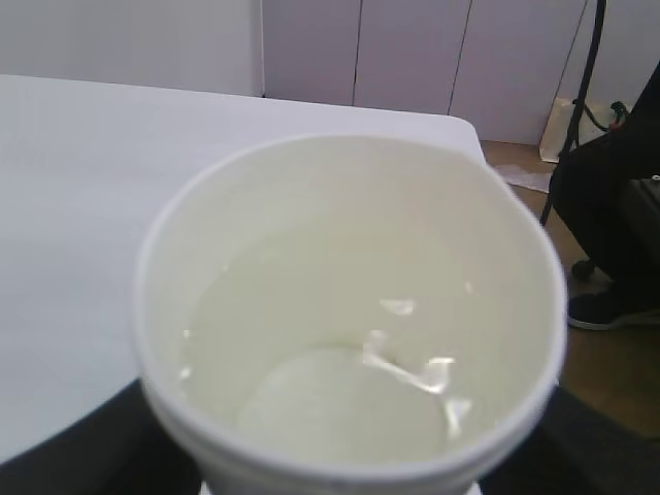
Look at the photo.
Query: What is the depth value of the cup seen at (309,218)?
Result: 121 millimeters.
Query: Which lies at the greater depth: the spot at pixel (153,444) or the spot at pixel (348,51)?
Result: The spot at pixel (348,51).
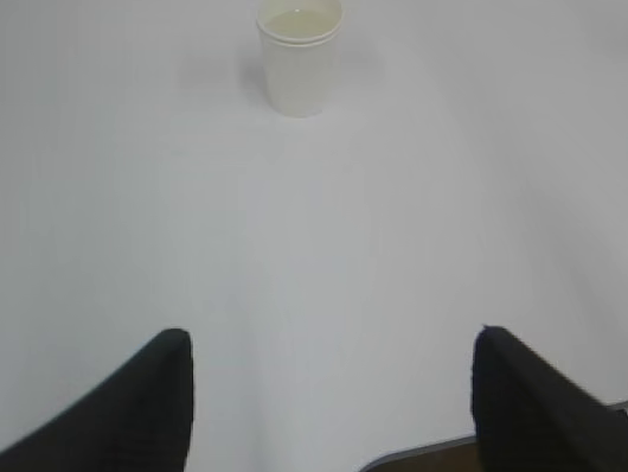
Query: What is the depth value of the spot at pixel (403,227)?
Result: 435 millimeters.
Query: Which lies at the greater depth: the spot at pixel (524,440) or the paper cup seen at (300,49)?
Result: The paper cup seen at (300,49).
